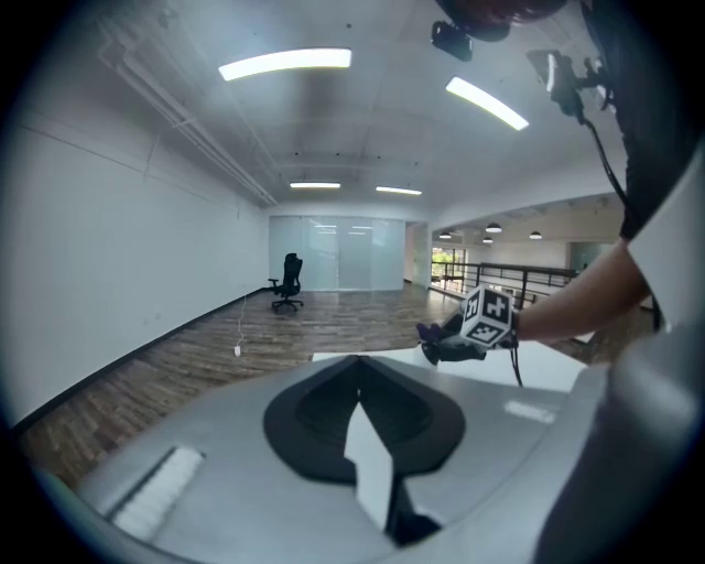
The point at x=268, y=349 appears at a camera distance of 168 centimetres.
Looking through the camera, the point at x=308, y=237 is about 446 centimetres away.
The point at x=306, y=273 sits 454 centimetres from the camera.
